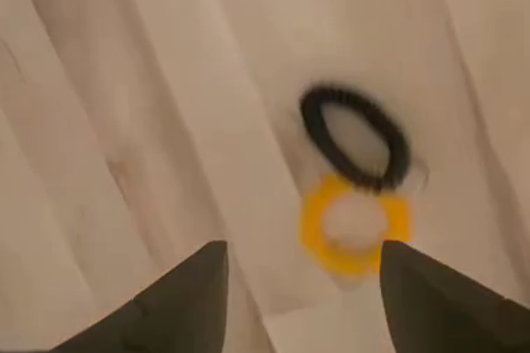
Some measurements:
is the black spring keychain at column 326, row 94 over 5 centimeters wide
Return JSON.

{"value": false}

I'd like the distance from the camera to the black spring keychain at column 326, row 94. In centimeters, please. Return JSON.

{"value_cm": 21.2}

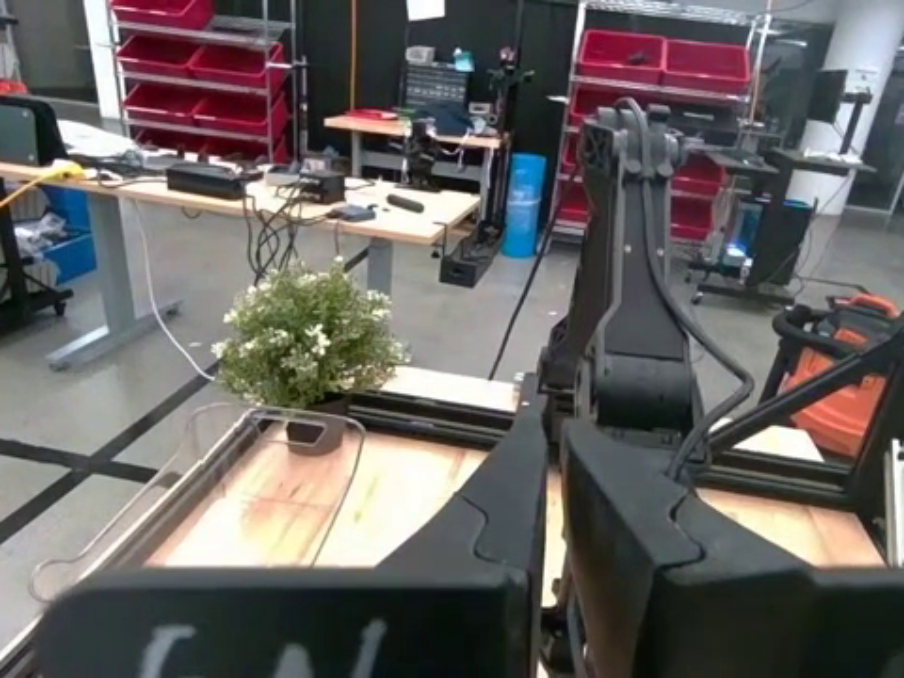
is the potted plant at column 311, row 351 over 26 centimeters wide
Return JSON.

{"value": false}

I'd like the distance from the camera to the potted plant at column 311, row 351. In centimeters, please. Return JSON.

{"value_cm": 61.5}

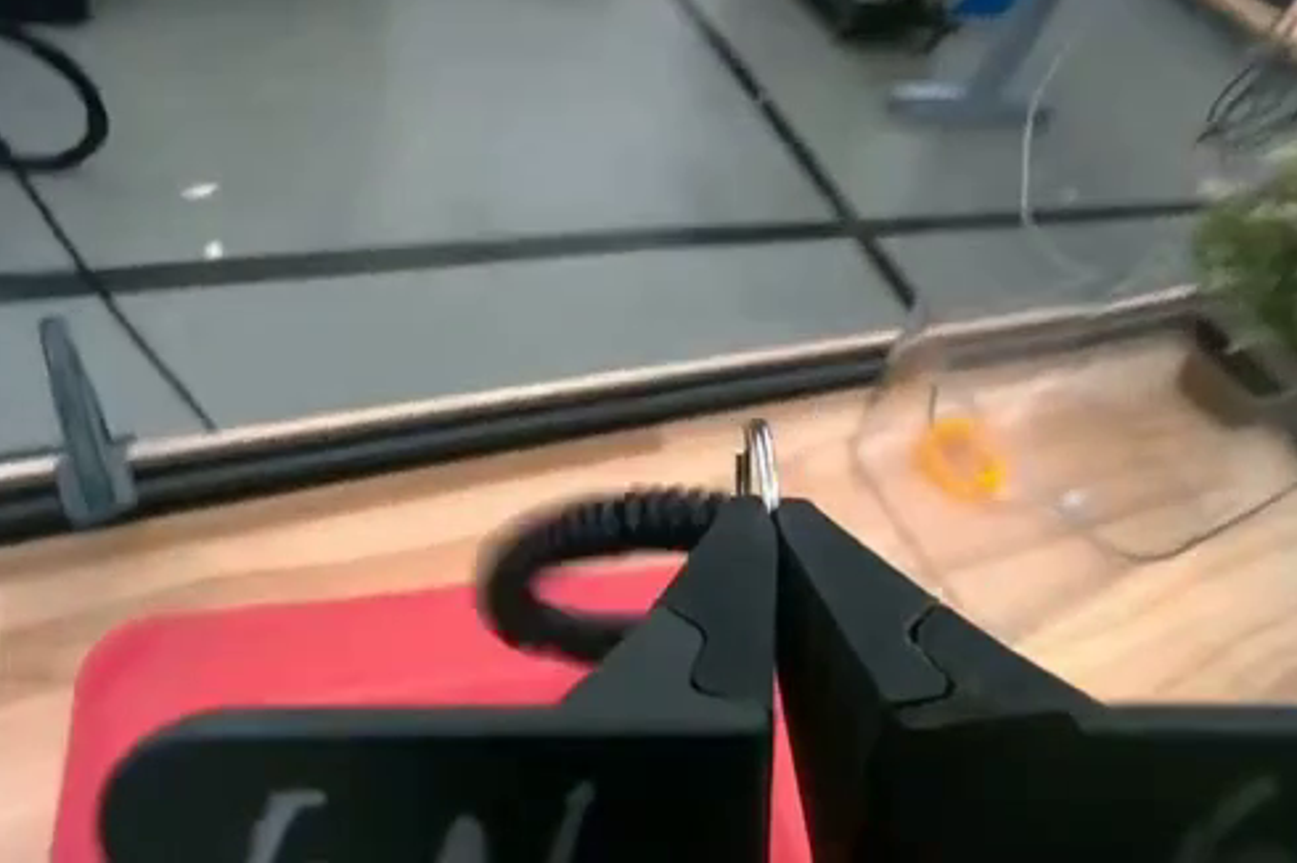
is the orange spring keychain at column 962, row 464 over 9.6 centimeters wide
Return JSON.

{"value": false}

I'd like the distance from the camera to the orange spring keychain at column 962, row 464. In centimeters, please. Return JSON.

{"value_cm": 52.2}

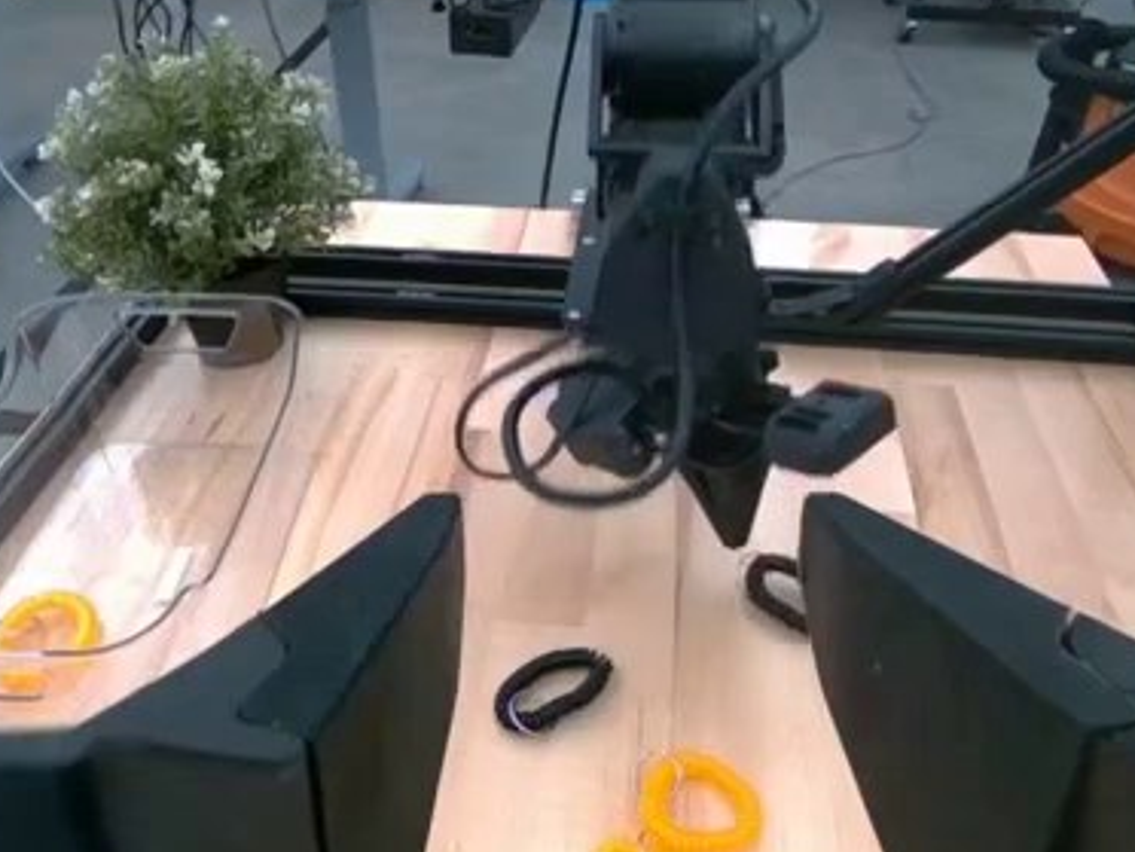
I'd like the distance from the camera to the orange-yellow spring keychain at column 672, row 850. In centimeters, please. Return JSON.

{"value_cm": 41.4}

